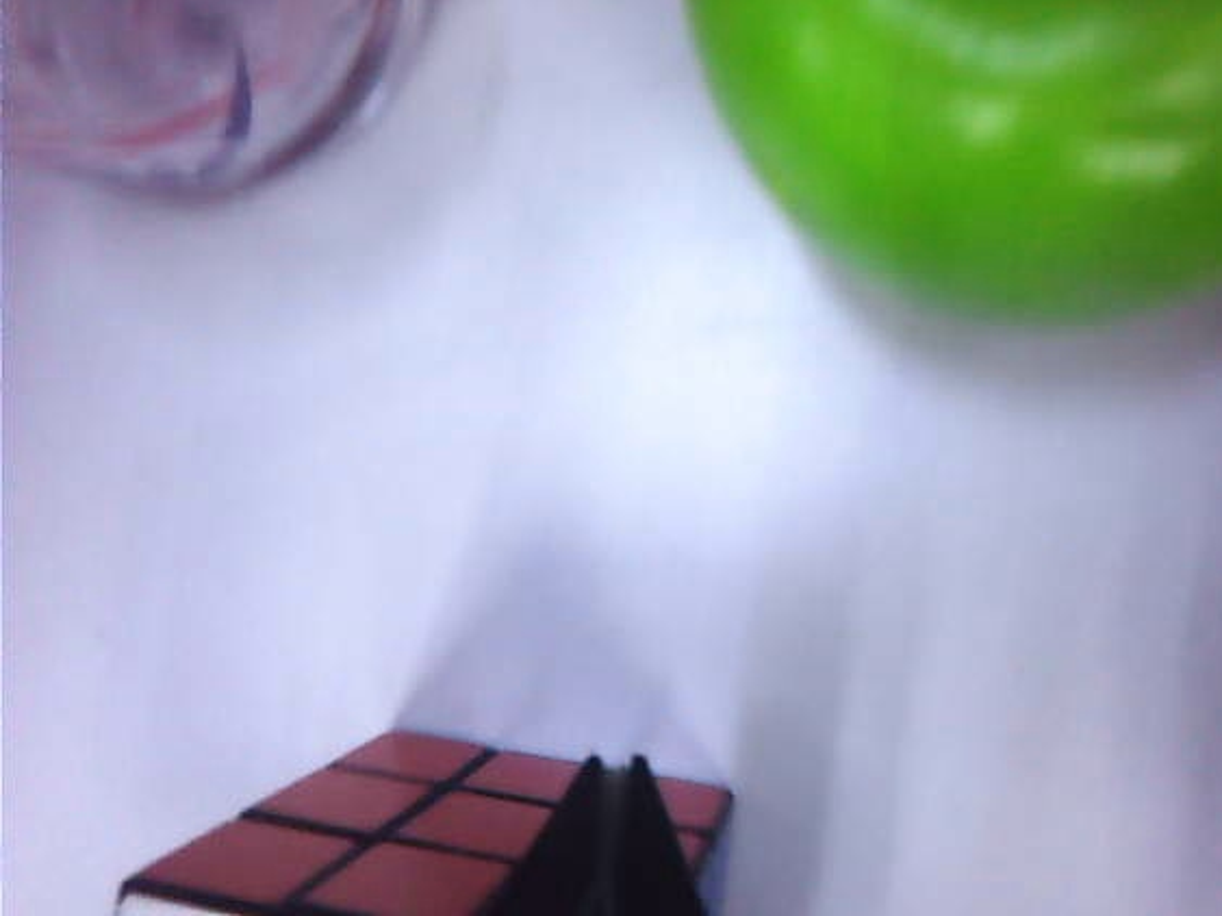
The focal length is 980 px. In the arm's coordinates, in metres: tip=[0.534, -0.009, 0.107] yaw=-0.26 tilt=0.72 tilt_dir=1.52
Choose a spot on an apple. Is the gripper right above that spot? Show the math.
Apple: pixel (1045, 79)
Where the gripper would land: (722, 691)
Error right in the picture ~ 0.040 m
Error up in the picture ~ 0.063 m
Picture right, in the arm's axes = (cos(yaw), sin(yaw)) = (cos(-0.26), sin(-0.26)) = (0.966, -0.257)
Picture up, in the arm's axes = (-sin(yaw), cos(yaw)) = (0.257, 0.966)
Move = error right * picture right + error up * picture up = 0.040 * (0.966, -0.257) + 0.063 * (0.257, 0.966) = (0.055, 0.051) m
Goal = tip + move = (0.534, -0.009) + (0.055, 0.051) = (0.589, 0.042) m
Length of the move = sqrt(0.055**2 + 0.051**2) = 0.075 m
Lined up (within 0.02 m)? 0.075 >= 0.02, so no
